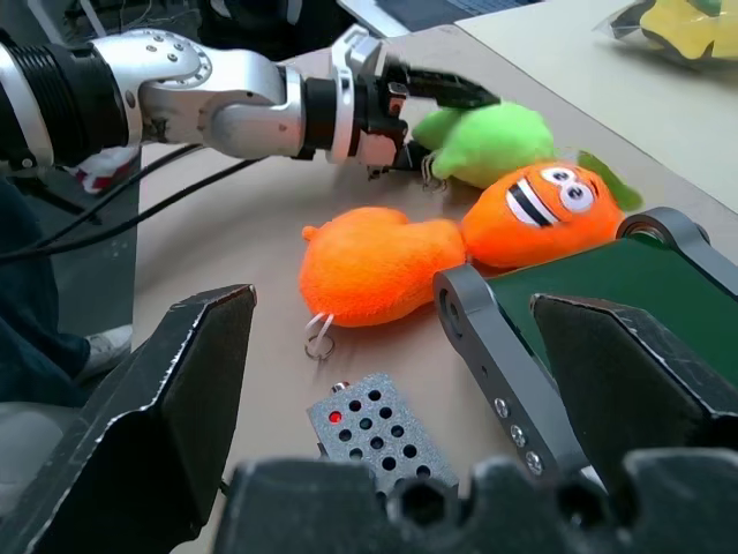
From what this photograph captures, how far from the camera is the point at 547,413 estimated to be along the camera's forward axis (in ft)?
0.52

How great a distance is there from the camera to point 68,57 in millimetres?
248

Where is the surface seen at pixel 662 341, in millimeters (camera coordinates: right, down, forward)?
(46, 10, 69)

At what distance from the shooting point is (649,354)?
0.218 feet

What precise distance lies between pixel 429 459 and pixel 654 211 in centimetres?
15.7

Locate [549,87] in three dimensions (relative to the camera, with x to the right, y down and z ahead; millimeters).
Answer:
(189, -192, 461)

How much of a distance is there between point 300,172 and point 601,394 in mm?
342

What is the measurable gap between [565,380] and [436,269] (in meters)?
0.16

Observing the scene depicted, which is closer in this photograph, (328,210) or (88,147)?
(88,147)

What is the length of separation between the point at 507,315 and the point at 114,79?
0.813 feet

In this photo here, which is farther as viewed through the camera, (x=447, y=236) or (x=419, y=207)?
(x=419, y=207)

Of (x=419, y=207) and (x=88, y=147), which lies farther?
(x=419, y=207)

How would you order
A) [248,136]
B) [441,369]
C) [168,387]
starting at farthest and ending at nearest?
1. [248,136]
2. [441,369]
3. [168,387]

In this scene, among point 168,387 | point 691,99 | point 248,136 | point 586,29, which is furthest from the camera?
point 586,29

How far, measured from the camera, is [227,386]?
0.08 metres

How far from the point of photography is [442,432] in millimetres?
220

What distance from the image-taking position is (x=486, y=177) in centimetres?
32.4

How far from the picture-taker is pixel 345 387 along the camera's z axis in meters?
0.23

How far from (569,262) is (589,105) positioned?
29.1 centimetres

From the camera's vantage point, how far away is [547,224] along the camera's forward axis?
0.25m

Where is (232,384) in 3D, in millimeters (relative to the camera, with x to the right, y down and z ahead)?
(-24, 20, 84)

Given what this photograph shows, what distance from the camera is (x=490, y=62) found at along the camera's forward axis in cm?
51.4

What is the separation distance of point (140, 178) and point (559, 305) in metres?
0.39
